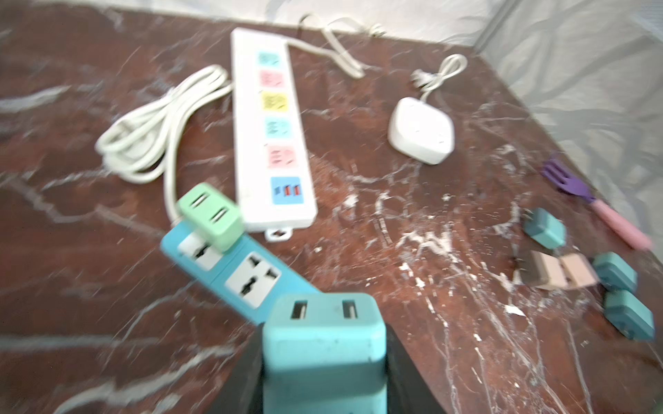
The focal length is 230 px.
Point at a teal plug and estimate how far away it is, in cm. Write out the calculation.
Pixel: (544, 227)
Endpoints: (536, 240), (554, 216)
Span in the image = sqrt((554 - 536)^2 + (240 - 216)^2) = 30 px
Physical span ≈ 4.5 cm
Depth = focal length * physical span / span in the image = 230 * 4.5 / 30 = 34.5 cm
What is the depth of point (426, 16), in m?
0.579
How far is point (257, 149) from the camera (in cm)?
26.2
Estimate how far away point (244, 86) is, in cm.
30.1
